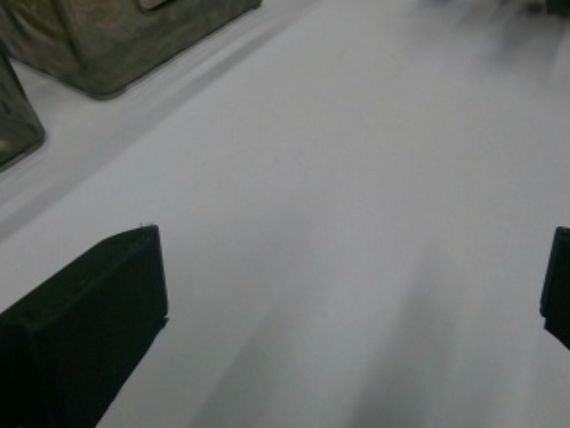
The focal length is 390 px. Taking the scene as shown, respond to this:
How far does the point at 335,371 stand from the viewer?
12.6cm

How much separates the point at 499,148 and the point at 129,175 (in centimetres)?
18.7

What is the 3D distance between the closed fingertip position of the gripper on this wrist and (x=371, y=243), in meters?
0.050

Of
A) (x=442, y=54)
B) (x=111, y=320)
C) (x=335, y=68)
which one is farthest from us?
(x=442, y=54)

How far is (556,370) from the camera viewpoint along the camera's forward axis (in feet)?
0.419

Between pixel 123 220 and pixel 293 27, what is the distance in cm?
18.7

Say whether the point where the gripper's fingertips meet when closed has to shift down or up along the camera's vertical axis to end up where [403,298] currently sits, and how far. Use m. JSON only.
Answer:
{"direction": "down", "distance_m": 0.025}

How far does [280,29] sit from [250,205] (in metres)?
0.160

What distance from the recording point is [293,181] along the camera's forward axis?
179mm

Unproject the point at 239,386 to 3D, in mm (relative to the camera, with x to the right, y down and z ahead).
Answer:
(-14, 54, 123)

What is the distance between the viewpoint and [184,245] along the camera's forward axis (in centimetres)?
15.5

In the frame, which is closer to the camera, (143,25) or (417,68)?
(143,25)

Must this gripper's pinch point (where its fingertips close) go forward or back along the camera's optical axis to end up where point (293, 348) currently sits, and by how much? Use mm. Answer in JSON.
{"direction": "forward", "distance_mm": 19}

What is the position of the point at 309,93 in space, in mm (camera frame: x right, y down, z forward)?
(14, -69, 222)

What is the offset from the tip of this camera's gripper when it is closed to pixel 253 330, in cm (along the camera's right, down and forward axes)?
(-3.0, 3.3, 2.2)

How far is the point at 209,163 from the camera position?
183 millimetres

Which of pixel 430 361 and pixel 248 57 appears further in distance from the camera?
pixel 248 57

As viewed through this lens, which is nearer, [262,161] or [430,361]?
[430,361]

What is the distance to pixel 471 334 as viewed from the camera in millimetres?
135

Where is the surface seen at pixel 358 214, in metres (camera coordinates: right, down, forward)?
(0.033, 0.000, 0.168)

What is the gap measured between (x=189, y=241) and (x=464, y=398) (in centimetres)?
11.3

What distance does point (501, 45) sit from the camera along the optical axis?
27.4 centimetres

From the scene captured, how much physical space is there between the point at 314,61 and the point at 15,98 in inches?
6.22

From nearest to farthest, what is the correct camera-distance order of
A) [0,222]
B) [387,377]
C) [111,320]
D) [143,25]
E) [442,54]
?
1. [111,320]
2. [387,377]
3. [0,222]
4. [143,25]
5. [442,54]

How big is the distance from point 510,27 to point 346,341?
0.977ft

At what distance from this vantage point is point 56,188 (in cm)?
17.0

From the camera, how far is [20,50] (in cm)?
21.2
